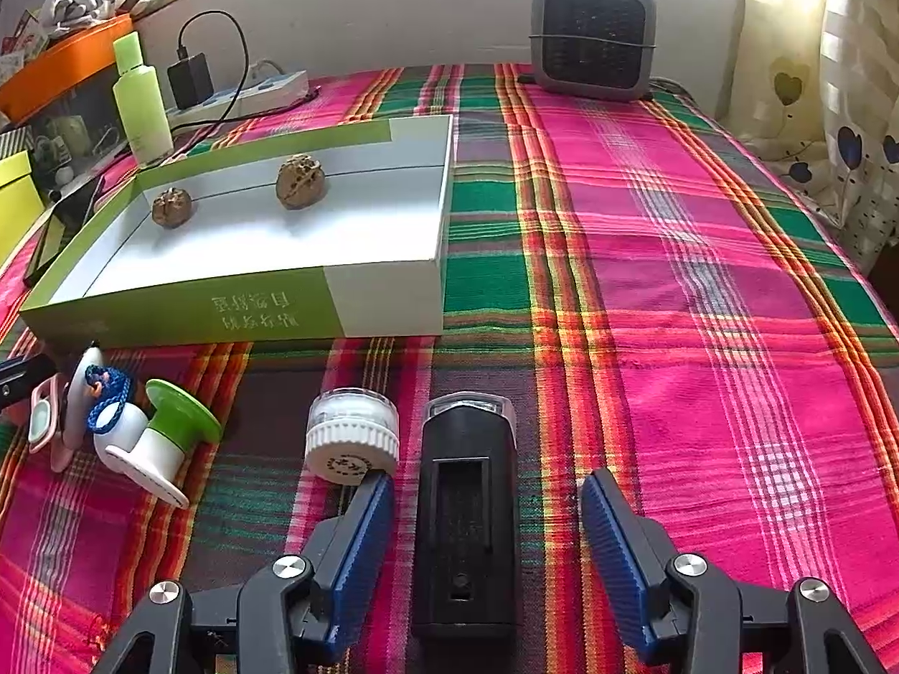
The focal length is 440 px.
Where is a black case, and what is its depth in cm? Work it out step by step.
Position in the image: (466, 520)
Endpoints: (417, 515), (516, 518)
Size in the image = sqrt((516 - 417)**2 + (518 - 515)**2) = 99 px
Real size ~ 2.4 cm
Depth = focal length * real size / size in the image = 440 * 2.4 / 99 = 10.7 cm
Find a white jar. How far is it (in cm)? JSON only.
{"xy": [352, 434], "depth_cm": 11.1}
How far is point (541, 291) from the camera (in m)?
0.179
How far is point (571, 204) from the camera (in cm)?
22.5
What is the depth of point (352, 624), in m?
0.074
